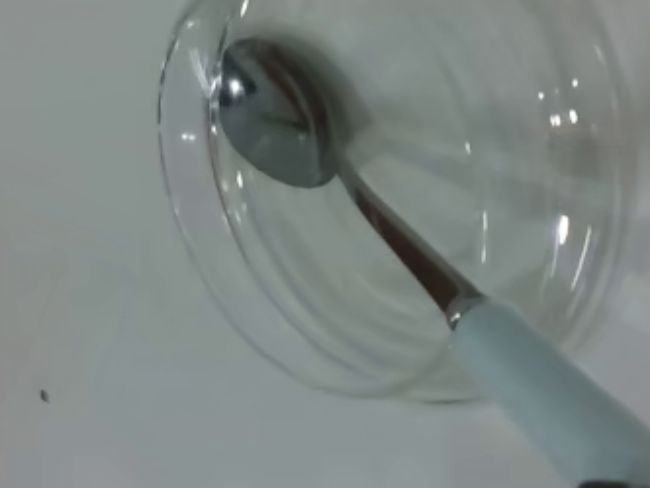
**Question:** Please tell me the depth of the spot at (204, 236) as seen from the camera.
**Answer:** 9.8 in.

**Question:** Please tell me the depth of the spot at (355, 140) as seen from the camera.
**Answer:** 8.2 in.

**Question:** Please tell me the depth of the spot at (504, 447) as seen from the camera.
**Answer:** 8.2 in.

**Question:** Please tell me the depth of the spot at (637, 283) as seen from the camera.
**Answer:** 7.1 in.

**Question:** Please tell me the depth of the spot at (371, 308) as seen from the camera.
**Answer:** 8.5 in.

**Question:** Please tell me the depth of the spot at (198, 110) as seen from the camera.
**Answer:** 9.3 in.

